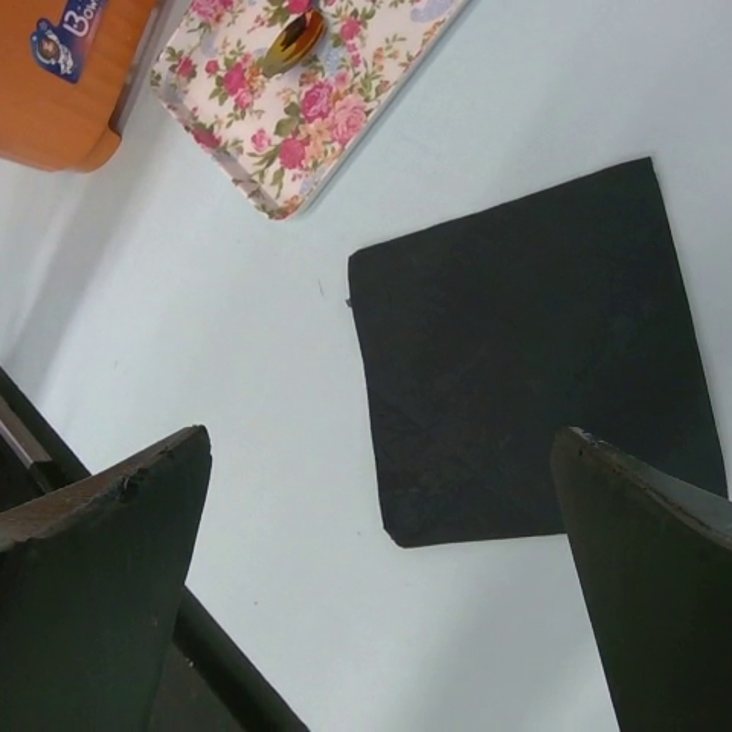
How far would the fingers have to move in a straight line to touch the napkin near <531, 351>, in metres? -> From the end effector fingertips to the napkin near <531, 351> it is 0.222 meters.
Tell me whether the tray near <302, 107> is left or right of the end effector. -> To line up with the tray near <302, 107>, the gripper must shift left.
Compute the distance along the gripper's forward axis from the finger tips to the tray near <302, 107>. Give it in metres. -> Counting only the direction the gripper points, the tray near <302, 107> is ahead of the jaw tips by 0.347 meters.
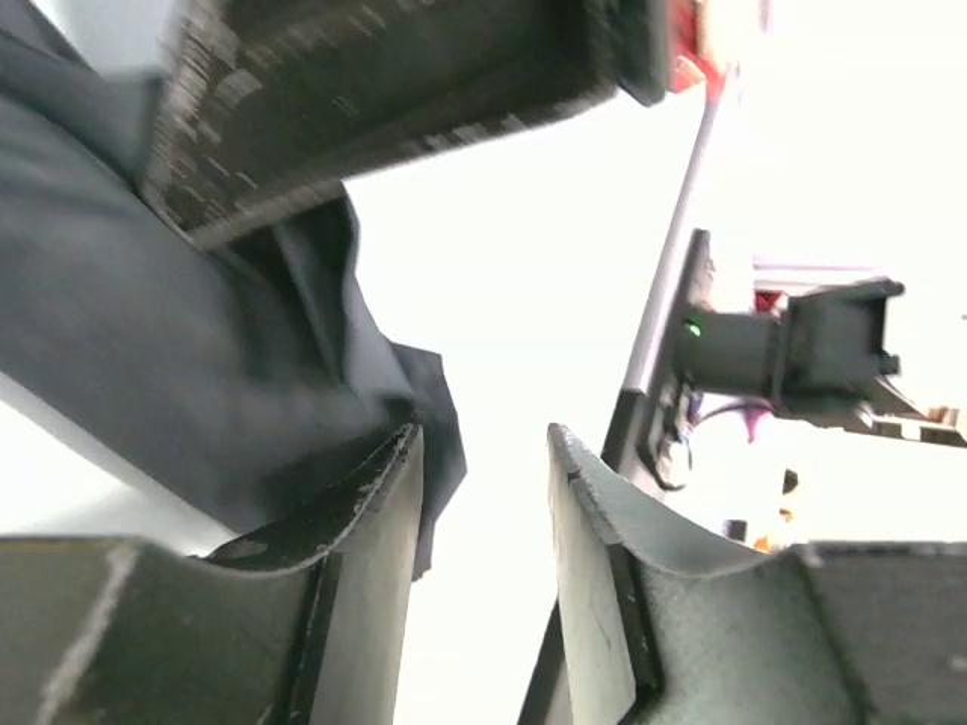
How far would the fingers have to move in a straight line to touch the napkin near <182, 378>, in metres? -> From the end effector fingertips to the napkin near <182, 378> it is 0.070 meters.
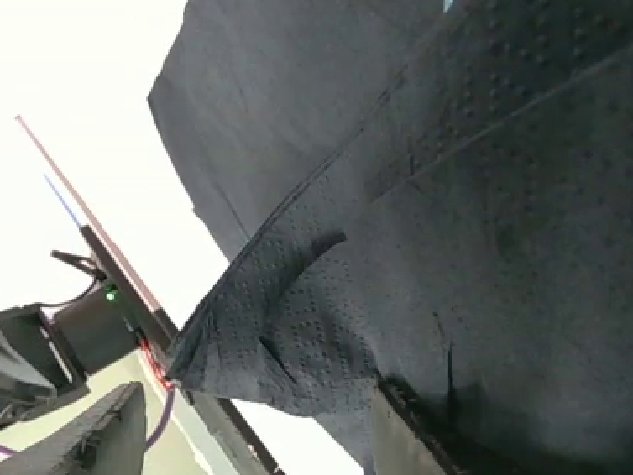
How far would the fingers have to move in a straight line to touch the dimpled napkin near <559, 160>, in metres? -> From the end effector fingertips to the dimpled napkin near <559, 160> it is 0.095 meters.
